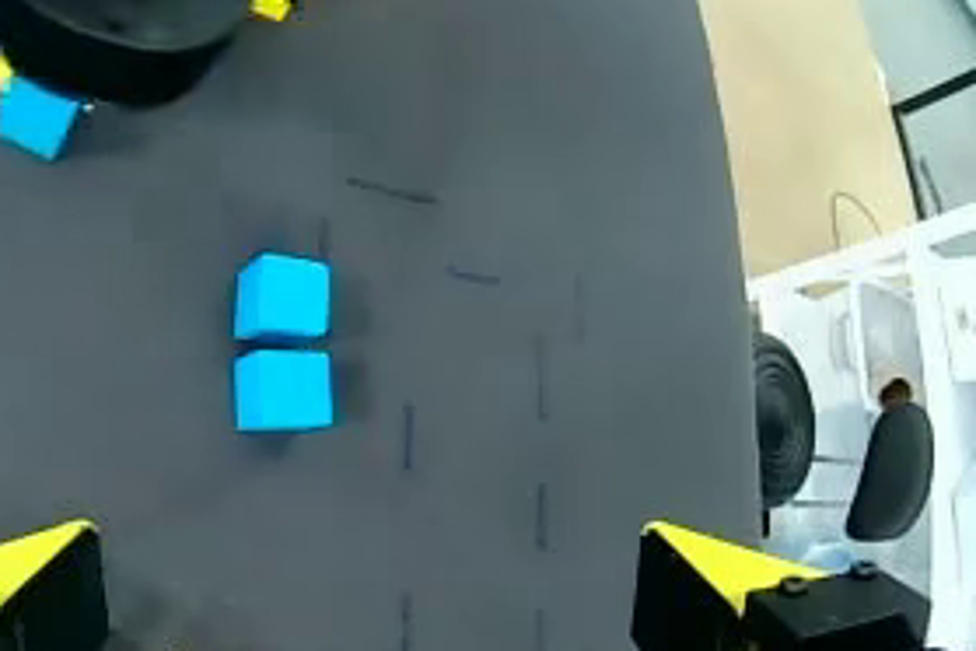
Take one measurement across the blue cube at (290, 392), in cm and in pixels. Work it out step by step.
Real size ≈ 3.8 cm
Edge pixels: (236, 392), (330, 392)
Size in the image = 330 − 236 = 94 px
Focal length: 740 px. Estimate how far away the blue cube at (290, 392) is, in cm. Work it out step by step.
Distance from the camera = focal length × real size ÷ size in the image = 740 × 3.8 ÷ 94 = 29.9 cm
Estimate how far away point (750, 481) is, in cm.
46.9
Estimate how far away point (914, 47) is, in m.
2.910
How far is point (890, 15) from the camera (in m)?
3.038
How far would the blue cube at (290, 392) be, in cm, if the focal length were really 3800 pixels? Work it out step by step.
Distance from the camera = focal length × real size ÷ size in the image = 3800 × 3.8 ÷ 94 = 153.6 cm
